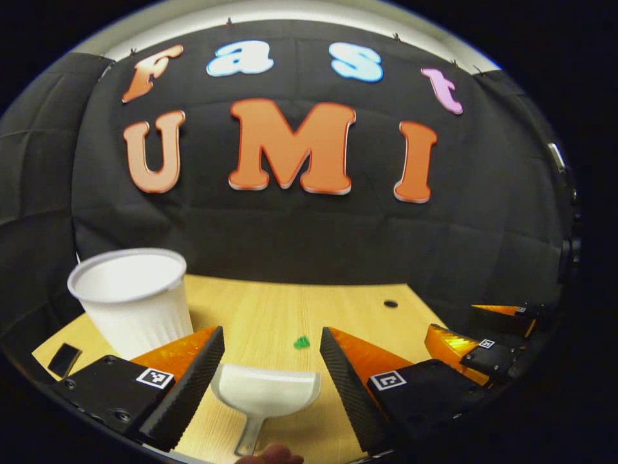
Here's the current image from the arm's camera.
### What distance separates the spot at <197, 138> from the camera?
I'd say 20.8 inches.

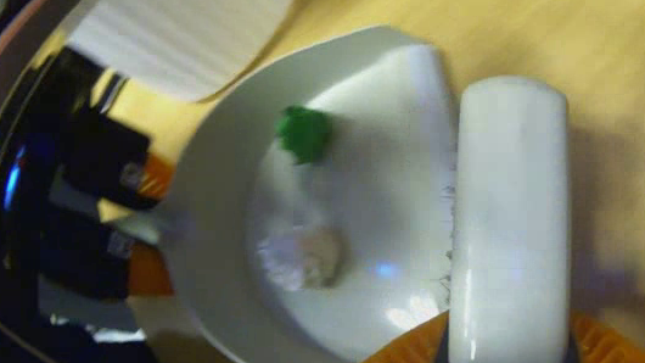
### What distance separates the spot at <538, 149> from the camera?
I'd say 3.8 inches.

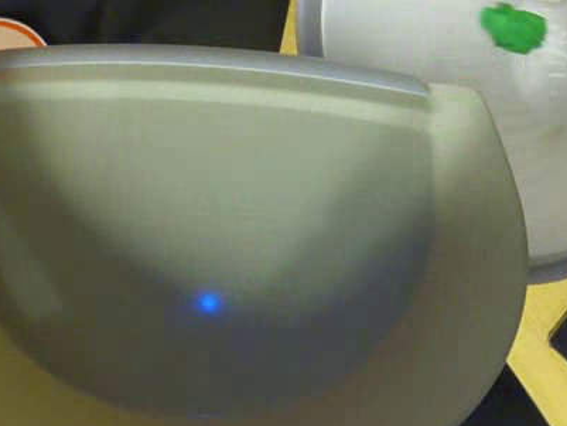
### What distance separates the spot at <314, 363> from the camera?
I'd say 5.8 inches.

